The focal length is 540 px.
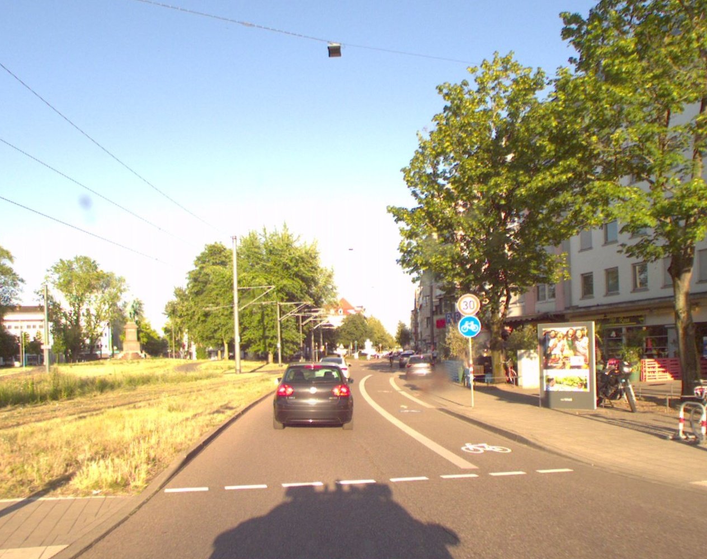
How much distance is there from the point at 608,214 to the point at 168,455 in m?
11.8

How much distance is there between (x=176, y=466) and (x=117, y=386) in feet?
60.2

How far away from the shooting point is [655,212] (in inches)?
558

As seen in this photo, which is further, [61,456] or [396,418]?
[396,418]

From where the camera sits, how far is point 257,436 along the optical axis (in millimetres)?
10388

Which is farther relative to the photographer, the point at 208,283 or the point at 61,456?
the point at 208,283

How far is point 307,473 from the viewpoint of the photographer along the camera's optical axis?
702cm

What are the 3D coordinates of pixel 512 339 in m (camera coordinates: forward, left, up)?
(26.33, -7.36, -2.91)

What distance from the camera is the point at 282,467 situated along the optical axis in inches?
292

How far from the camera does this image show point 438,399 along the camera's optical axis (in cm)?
1955

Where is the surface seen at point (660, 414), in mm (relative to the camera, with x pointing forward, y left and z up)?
(13775, -7432, -3320)

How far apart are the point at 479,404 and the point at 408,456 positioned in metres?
9.11

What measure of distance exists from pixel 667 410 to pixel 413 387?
13.4m

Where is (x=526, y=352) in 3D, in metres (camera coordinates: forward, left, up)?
(23.72, -7.23, -3.14)

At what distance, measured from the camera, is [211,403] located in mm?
16505

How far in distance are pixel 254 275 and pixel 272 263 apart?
9.90 feet

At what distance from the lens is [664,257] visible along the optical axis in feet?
48.6

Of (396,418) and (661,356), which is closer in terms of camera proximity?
(396,418)

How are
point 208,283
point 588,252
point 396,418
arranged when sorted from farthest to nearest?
point 208,283, point 588,252, point 396,418

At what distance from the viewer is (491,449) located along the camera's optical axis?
905 centimetres

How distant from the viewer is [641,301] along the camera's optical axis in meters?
29.5

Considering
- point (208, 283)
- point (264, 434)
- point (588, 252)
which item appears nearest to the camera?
point (264, 434)

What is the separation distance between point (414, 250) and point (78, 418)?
17.6 m
